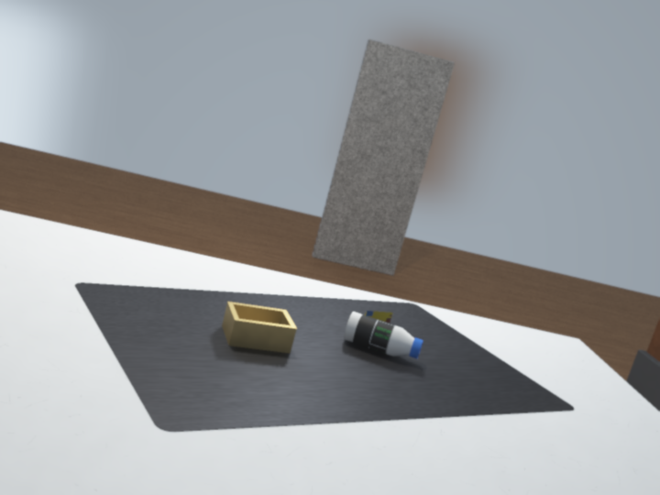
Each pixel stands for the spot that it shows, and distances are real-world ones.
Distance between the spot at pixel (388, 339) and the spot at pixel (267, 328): 20.1 cm
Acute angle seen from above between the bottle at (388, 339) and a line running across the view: 16 deg
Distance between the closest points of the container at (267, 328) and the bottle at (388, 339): 9.9 cm
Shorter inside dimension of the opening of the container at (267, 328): 5.6 cm
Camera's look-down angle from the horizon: 13 deg
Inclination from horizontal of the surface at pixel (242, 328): 90 deg
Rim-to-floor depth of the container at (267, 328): 3.1 cm
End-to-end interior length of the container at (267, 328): 7.6 cm
